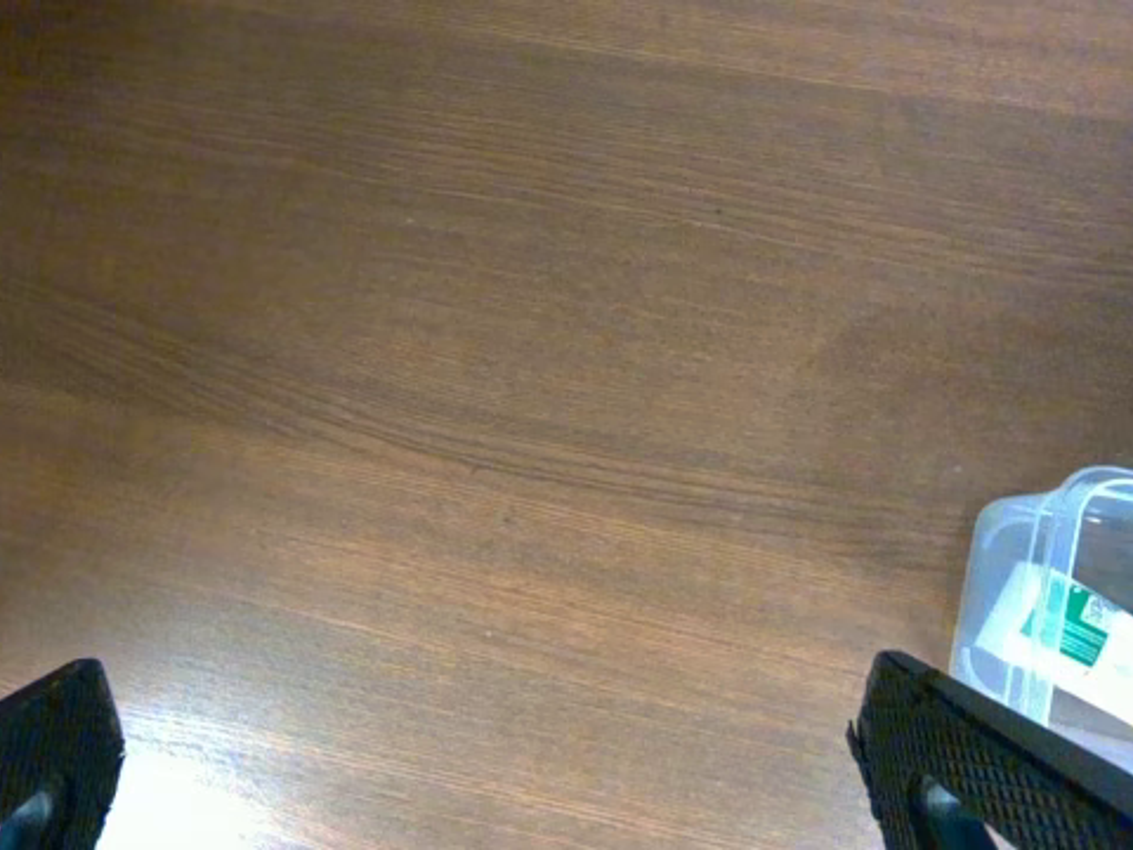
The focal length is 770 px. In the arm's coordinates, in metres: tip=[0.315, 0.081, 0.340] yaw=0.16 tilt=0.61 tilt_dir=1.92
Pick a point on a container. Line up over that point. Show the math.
Container: at (1063, 532)
Spot straight below the gripper: (571, 573)
Offset right in the picture ≈ 0.217 m
Offset up in the picture ≈ 0.025 m
Picture right, in the arm's axes = (cos(yaw), sin(yaw)) = (cos(0.16), sin(0.16)) = (0.987, 0.159)
Picture up, in the arm's axes = (-sin(yaw), cos(yaw)) = (-0.159, 0.987)
Move = offset right × picture right + offset up × picture up = 0.217 × (0.987, 0.159) + 0.025 × (-0.159, 0.987) = (0.210, 0.059) m
Goal = tip + move = (0.315, 0.081) + (0.210, 0.059) = (0.525, 0.140) m
Length of the move = √(0.210² + 0.059²) = 0.218 m
Already lined up (within 0.02 m)? 0.218 ≥ 0.02, so no
